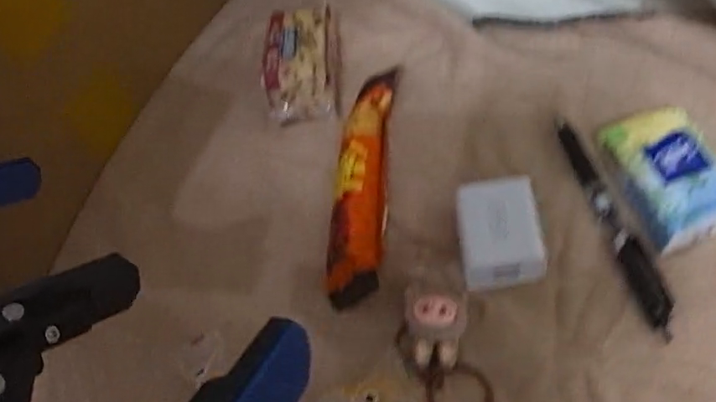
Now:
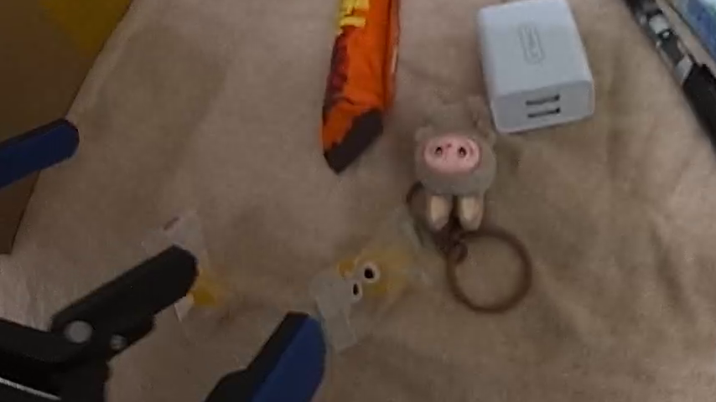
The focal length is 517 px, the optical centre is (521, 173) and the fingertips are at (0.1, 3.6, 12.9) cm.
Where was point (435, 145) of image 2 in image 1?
[422, 304]
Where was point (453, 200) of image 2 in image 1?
[435, 345]
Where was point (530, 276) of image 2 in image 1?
out of view
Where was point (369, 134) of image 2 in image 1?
[367, 288]
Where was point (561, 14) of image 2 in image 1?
[523, 196]
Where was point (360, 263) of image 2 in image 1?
[362, 390]
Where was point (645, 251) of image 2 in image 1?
[580, 385]
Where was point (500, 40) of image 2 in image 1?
[474, 216]
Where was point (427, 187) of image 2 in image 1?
[414, 334]
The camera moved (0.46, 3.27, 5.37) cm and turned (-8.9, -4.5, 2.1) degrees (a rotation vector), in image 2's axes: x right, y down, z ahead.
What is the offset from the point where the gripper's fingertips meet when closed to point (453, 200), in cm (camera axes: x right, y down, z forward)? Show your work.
Same point in image 1: (435, 345)
Lens distortion: too large to triangulate
Depth ≈ 17.3 cm
Right of the camera = (x - centre x) · depth / focal length = (453 - 521) · 17.3 / 517 = -2.3 cm
Down from the camera = (y - centre y) · depth / focal length = (200 - 173) · 17.3 / 517 = 0.9 cm
Offset = (right, down, depth) - fingertips = (-2.3, 0.9, 17.3) - (0.1, 3.6, 12.9) = (-2.4, -2.7, 4.4) cm
Between the fingers? no
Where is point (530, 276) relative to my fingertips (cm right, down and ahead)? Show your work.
Same point in image 1: out of view, so can't triangulate
Depth ≈ 17.0 cm
Right of the camera = (x - centre x) · depth / focal length = (530 - 521) · 17.0 / 517 = 0.3 cm
Down from the camera = (y - centre y) · depth / focal length = (276 - 173) · 17.0 / 517 = 3.4 cm
Offset = (right, down, depth) - fingertips = (0.3, 3.4, 17.0) - (0.1, 3.6, 12.9) = (0.2, -0.2, 4.1) cm
Between the fingers? no
